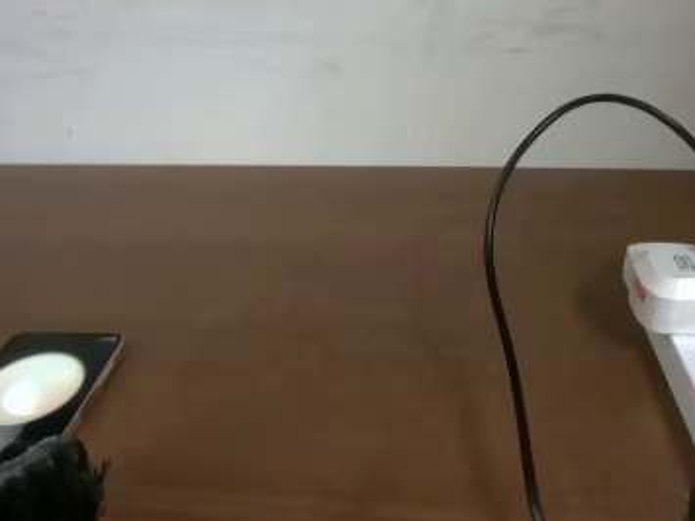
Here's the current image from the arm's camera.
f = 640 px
1. Need to know the nearer one: the surface at (400,416) or the surface at (141,38).
The surface at (400,416)
2. Tell me the distance between the camera and the surface at (592,79).
Around 0.550 m
3. I need to know which is nearer the camera, the surface at (527,8) or the surface at (157,435).
The surface at (157,435)
4. Estimate the distance between the camera and the surface at (648,51).
Around 0.531 m
5. i need the depth for the surface at (345,20)
Around 0.553 m
6. How much is the distance from the surface at (157,435) to the surface at (527,8)?
Around 0.439 m
